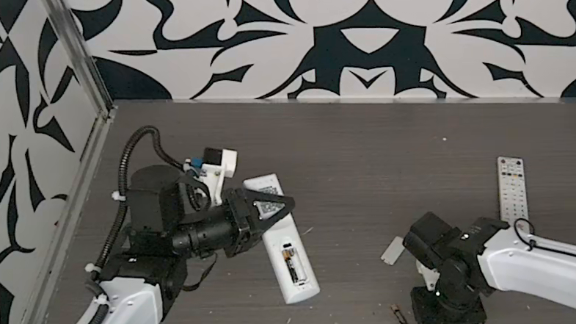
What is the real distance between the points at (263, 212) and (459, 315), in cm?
30.9
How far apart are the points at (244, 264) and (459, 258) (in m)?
0.286
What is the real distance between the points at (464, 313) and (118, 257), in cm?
46.2
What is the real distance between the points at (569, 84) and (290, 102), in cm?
63.0
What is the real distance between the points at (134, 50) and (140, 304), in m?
0.757
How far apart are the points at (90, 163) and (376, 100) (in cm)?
63.5
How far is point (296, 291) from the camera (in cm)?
72.6
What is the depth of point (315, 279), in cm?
74.8
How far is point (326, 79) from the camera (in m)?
1.232
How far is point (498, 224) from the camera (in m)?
0.678
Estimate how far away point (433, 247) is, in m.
0.735
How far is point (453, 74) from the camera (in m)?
1.226
